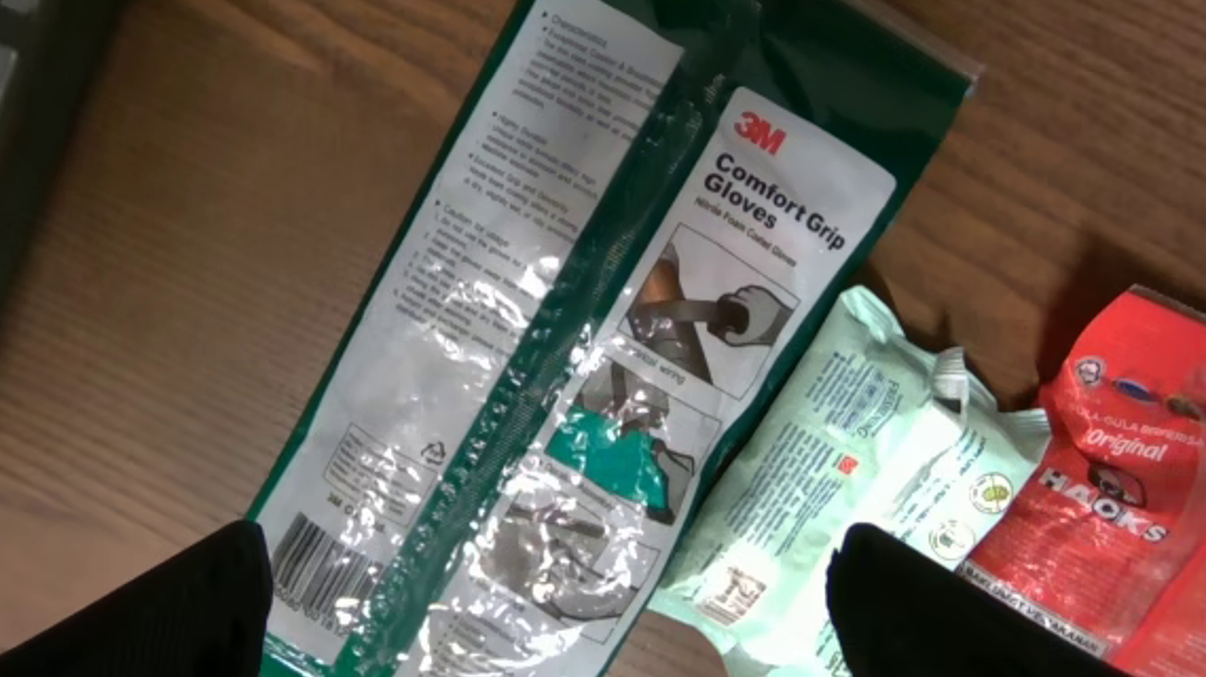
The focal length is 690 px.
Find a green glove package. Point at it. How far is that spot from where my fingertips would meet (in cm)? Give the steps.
Where the fingertips would meet: pixel (537, 561), depth ~ 9.5 cm
Green glove package: pixel (701, 125), depth ~ 21.1 cm
Forward = object depth - fingertip depth = 21.1 - 9.5 = 11.6 cm
Right of the fingertips ~ 4.9 cm
Down from the fingertips ~ -9.3 cm
Straight-line distance = sqrt(forward**2 + right**2 + down**2) = sqrt(11.6**2 + 4.9**2 + (-9.3)**2) = 15.7 cm
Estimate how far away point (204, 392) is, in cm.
24.5
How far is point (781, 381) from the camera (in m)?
0.222
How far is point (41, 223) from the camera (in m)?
0.240
